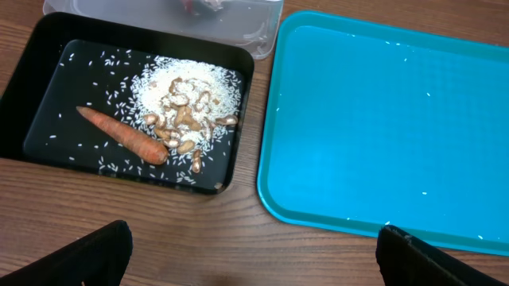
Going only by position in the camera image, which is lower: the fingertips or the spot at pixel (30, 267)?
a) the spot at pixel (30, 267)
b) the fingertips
a) the spot at pixel (30, 267)
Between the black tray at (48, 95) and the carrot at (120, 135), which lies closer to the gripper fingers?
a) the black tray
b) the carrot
b) the carrot
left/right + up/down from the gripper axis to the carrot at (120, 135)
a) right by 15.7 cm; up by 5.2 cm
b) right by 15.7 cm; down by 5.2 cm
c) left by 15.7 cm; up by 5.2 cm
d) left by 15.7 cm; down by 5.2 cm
d) left by 15.7 cm; down by 5.2 cm
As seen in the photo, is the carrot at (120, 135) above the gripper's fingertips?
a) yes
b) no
a) yes
